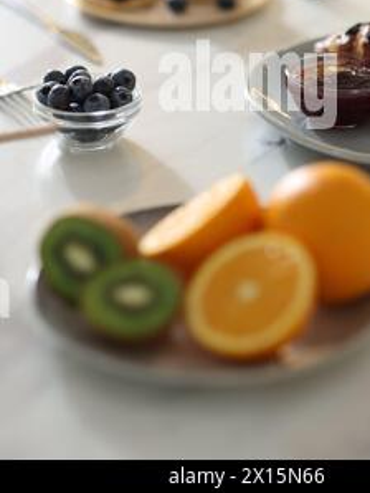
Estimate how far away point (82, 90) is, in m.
1.219
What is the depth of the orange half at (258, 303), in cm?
94.9
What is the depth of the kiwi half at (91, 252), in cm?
98.5
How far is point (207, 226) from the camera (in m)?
1.009
